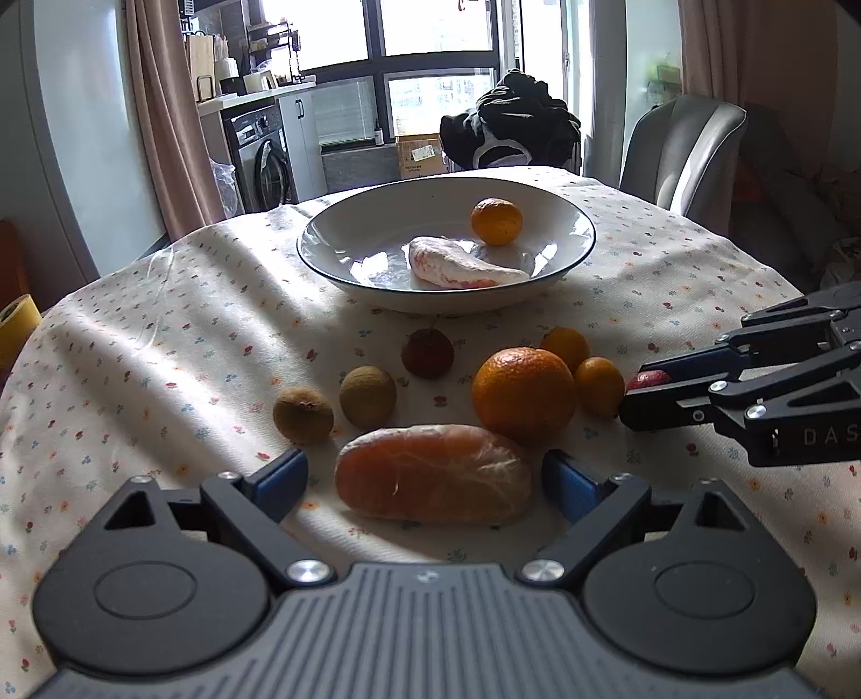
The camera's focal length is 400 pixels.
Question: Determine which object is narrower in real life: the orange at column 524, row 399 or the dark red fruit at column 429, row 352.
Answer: the dark red fruit

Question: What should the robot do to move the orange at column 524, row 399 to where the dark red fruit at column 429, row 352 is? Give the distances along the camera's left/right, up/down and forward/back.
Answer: left: 3.6 cm, up: 1.8 cm and forward: 4.8 cm

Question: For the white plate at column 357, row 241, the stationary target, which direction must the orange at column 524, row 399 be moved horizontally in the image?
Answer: left

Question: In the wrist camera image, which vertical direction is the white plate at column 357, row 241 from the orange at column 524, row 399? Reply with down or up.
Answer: up

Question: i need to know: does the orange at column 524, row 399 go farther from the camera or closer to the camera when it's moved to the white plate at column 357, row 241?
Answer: farther

